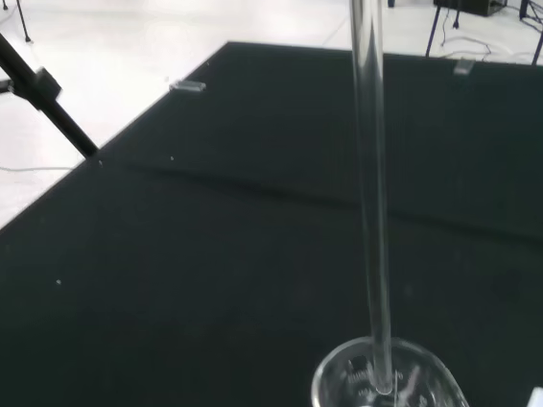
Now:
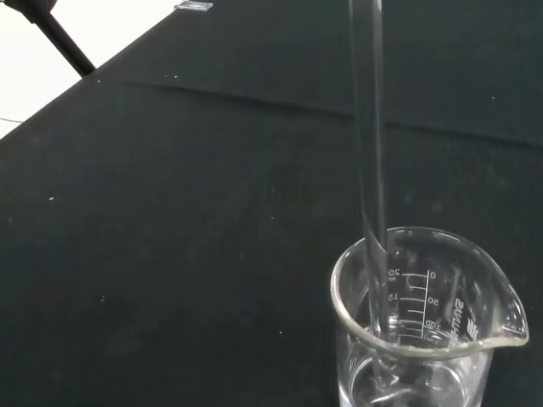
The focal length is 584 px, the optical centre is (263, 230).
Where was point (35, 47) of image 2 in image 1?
hidden
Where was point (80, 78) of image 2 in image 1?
[83, 158]
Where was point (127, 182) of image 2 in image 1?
[129, 266]
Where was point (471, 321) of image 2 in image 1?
out of view
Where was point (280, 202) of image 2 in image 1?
[269, 285]
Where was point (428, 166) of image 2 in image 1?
[402, 251]
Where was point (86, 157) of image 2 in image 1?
[91, 240]
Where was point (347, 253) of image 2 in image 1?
[326, 362]
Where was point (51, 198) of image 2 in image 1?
[59, 281]
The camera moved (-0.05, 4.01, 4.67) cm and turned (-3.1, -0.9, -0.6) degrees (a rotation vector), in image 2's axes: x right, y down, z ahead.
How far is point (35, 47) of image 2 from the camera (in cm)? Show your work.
Match in image 1: hidden, so can't triangulate
Depth ≈ 226.0 cm
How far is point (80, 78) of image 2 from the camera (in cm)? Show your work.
Match in image 1: (83, 158)
Lens distortion: small
Without the rotation = (83, 158) rotated by (3.1, 0.9, 0.6) degrees = (92, 124)
Parallax in y = 124 − 78 = 46 px
Pixels from centre = 124 − 230 = -106 px
Depth = (focal length × move down − pixels from centre × move ahead) ÷ parallax = (584 × 4.01 − (-106) × 4.67) ÷ 46 = (2341.84 − (-495.02)) ÷ 46 = 2836.86 ÷ 46 = 61.7 cm
